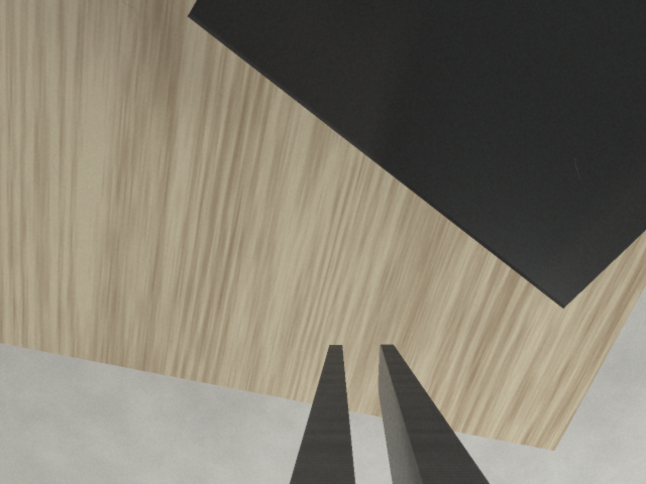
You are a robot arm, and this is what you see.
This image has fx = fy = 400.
does the box at pixel column 477, row 112 sit further than 100 mm away from the lens
Answer in JSON.
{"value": false}

Where along the depth axis is the point at column 503, row 305, counting from the camera in mm? Answer in JSON.
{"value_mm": 206}

Quick one: depth of the point at column 56, row 336 in mm? Answer in JSON.
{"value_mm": 211}

For the point at column 372, row 457 and the point at column 436, row 239, whose distance to the camera is larger? Answer in JSON.
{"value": "point at column 372, row 457"}

Checking: how far is the point at column 511, row 356 from my camera right now in mm? Answer in JSON.
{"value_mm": 216}

Distance of the point at column 32, row 373 from camera < 130 mm? Answer in JSON.
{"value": false}

How far does the point at column 306, row 272 lie from the point of view of this shot in mm? Answer in JSON.
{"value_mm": 200}

